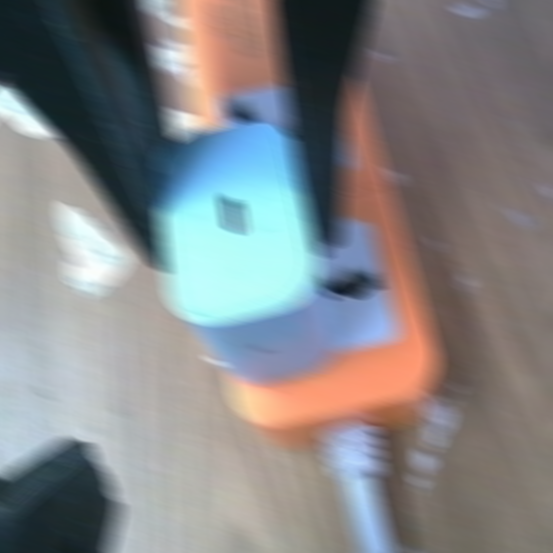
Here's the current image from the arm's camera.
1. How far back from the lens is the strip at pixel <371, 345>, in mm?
151
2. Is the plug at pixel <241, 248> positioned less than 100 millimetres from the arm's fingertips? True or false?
True
